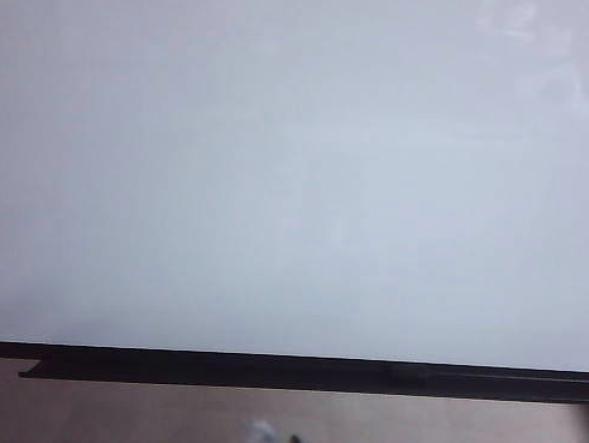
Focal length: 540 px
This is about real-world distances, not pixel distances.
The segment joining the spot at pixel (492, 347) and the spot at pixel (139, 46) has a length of 35.8 centimetres.
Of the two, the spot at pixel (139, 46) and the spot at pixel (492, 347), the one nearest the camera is the spot at pixel (139, 46).
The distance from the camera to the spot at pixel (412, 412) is 41.8 centimetres.
